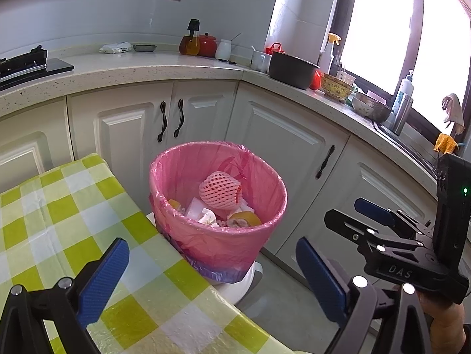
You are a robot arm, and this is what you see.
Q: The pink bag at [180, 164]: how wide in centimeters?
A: I'd put it at 22.5 centimeters.
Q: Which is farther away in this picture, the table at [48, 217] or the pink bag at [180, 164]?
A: The farther one is the pink bag.
